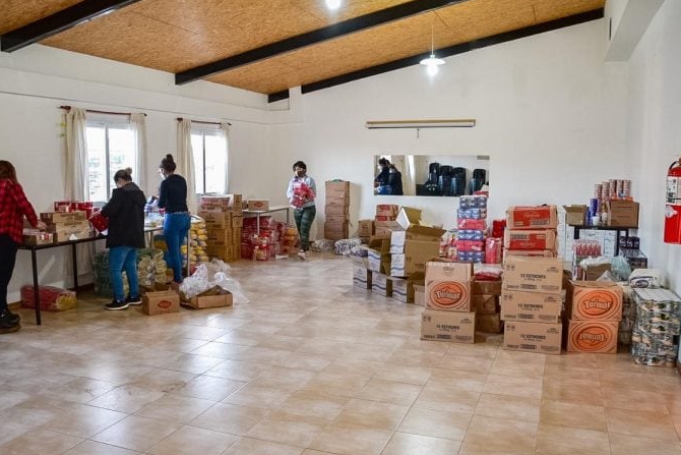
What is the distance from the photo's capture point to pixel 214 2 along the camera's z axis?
595cm

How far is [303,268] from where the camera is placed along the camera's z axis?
28.1ft

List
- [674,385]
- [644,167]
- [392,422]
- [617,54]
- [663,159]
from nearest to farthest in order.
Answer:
[392,422] < [674,385] < [663,159] < [644,167] < [617,54]

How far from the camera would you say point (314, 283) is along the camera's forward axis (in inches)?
294

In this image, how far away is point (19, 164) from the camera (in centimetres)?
615

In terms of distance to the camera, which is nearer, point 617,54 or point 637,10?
point 637,10

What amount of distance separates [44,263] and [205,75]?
3451mm

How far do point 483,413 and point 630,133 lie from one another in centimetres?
586

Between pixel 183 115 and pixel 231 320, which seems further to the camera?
pixel 183 115

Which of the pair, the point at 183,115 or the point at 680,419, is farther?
the point at 183,115

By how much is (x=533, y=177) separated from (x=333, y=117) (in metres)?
3.59

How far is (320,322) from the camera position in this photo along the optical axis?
562cm

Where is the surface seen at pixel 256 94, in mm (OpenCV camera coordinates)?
(-1535, -2431, 10562)

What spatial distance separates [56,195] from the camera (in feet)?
21.6

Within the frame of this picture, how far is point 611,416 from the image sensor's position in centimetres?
352

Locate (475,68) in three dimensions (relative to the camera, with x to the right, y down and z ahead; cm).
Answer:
(216, -254, 940)

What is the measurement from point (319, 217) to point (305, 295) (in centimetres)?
412

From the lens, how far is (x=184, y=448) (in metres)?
3.05

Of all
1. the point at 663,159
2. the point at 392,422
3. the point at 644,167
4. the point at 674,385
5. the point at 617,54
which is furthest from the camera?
the point at 617,54

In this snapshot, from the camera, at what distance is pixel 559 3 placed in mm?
7904

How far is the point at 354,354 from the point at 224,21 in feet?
13.5

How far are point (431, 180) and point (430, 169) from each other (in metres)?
0.19

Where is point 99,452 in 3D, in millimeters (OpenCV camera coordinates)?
(-1263, 1175, 2993)
